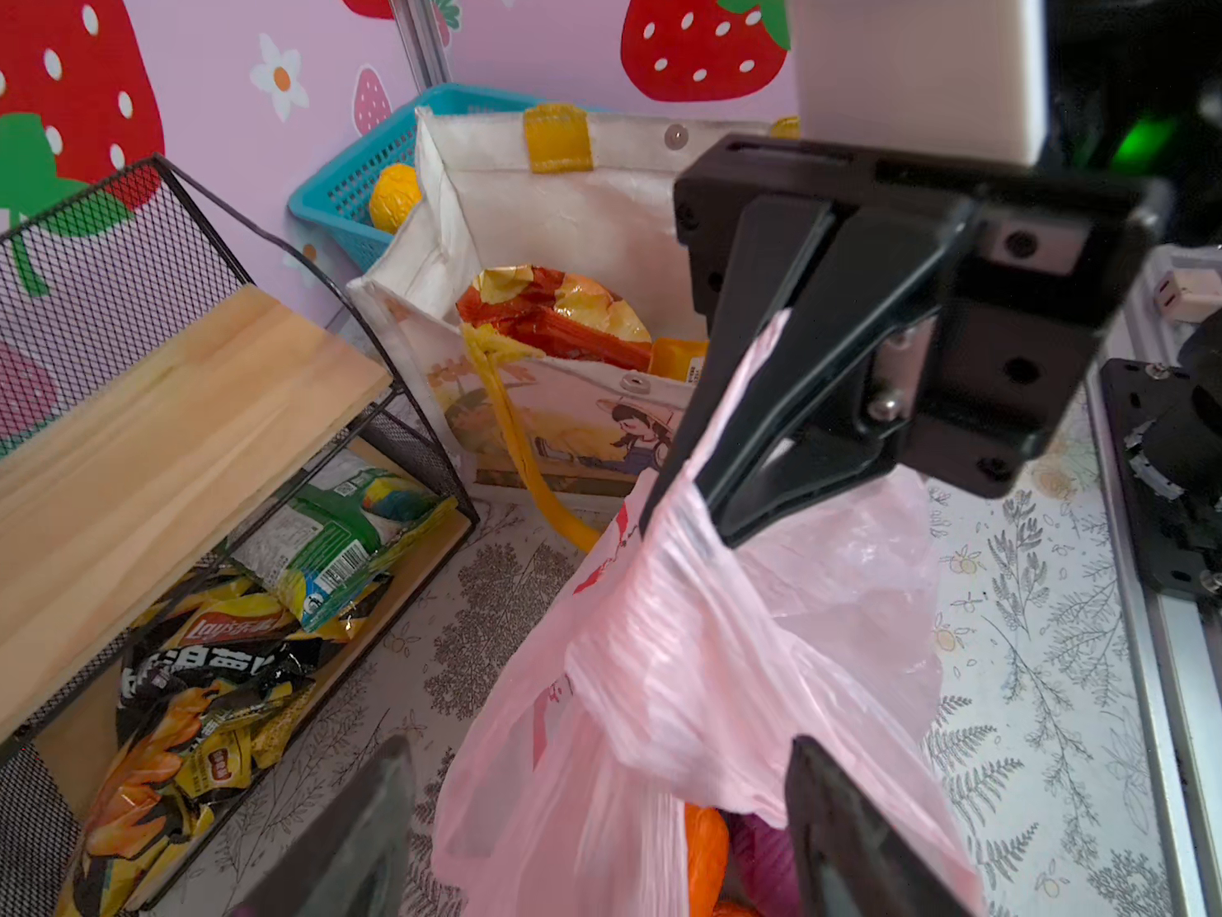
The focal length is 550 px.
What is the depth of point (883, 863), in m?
0.07
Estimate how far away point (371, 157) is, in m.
0.61
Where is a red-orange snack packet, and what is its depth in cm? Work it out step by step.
Position in the image: (552, 310)
Edges: (463, 295), (647, 332)
Span in the image = √((647 − 463)² + (332 − 295)²) = 188 px
Real span ≈ 11.9 cm
Depth = focal length × real span / span in the image = 550 × 11.9 / 188 = 34.8 cm
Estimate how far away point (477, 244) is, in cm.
38.4
